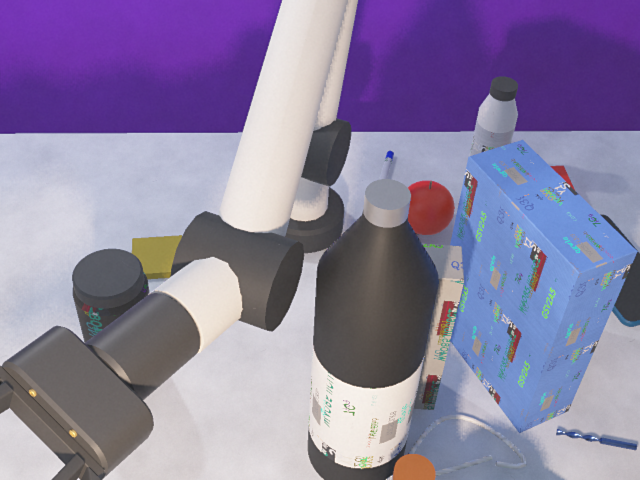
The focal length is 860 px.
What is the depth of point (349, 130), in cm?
89.8
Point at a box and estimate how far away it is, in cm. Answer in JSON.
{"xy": [532, 282], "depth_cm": 70.5}
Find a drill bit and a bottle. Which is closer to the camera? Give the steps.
Drill bit: pixel (600, 440), depth ≈ 79.4 cm
Bottle: pixel (369, 339), depth ≈ 60.2 cm
Compare the depths: 60.2 < 79.4
Answer: bottle
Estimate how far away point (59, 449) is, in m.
0.51
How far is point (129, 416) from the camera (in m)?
0.51
